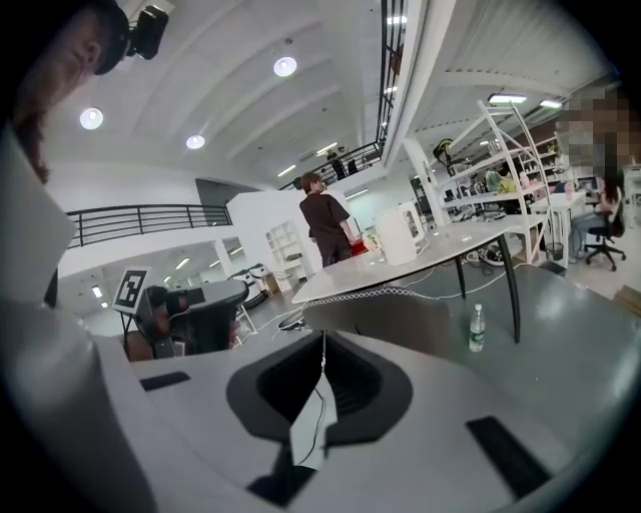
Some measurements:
Camera distance of pixel <314, 325>?
(1) 0.9 metres
(2) 0.4 metres

(2) 0.4 metres

the depth at the kettle at pixel <409, 233>?
(1) 0.4 metres
(2) 0.6 metres

(2) 0.6 metres

Estimate the extra distance from the camera to pixel <201, 204> compared with pixel <182, 221>.
(1) 0.8 metres
(2) 0.2 metres
(3) 0.1 metres
(4) 0.4 metres

(1) 0.8 metres

Measure the straight-line distance from the kettle at pixel <409, 233> to pixel <201, 204>.
(1) 11.5 metres
(2) 3.4 metres
(3) 6.2 metres

(3) 6.2 metres

What depth does the camera see pixel <304, 177> at?
(1) 2.7 metres
(2) 1.8 metres

(2) 1.8 metres

In this picture, how far from the camera is pixel <307, 262>?
(1) 4.6 metres
(2) 2.4 metres

(1) 4.6 metres

Give me the range from the camera to pixel <427, 327>.
(1) 1.9 metres
(2) 0.6 metres
(3) 0.3 metres
(4) 1.0 metres

(3) 0.3 metres

